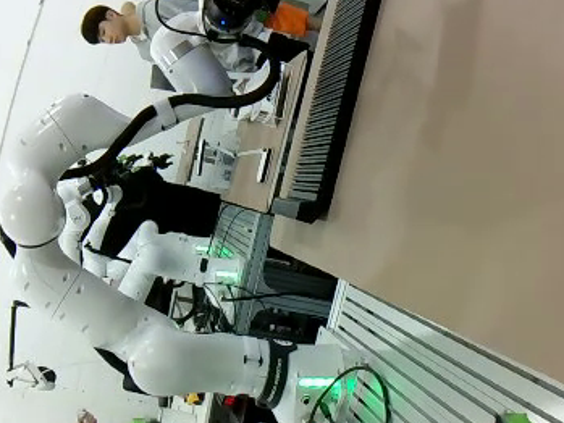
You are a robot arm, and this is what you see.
Q1. Tell me the distance from the viewpoint to point x=312, y=205. Answer in centimeters.
A1. The camera is 90.6 cm from point x=312, y=205.

Q2. What depth does the camera see point x=377, y=26 at? Answer in centimeters.
A2. Around 90.5 cm.

Q3. Give me the range from the camera to point x=366, y=364. Answer in centimeters.
A3. Maybe 97.7 cm.

Q4. Depth estimate for point x=210, y=296, please. Answer in centimeters.
A4. The depth is 220.6 cm.

